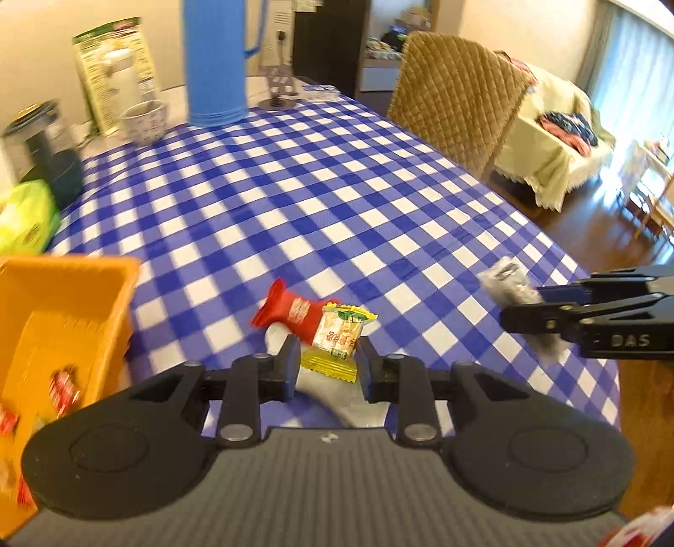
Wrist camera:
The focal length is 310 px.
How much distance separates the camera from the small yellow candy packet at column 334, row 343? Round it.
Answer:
15cm
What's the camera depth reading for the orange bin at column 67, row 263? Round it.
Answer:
21cm
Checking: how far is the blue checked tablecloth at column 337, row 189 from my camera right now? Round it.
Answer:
42cm
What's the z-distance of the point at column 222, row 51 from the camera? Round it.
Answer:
44cm
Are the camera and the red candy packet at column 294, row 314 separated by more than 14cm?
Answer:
yep
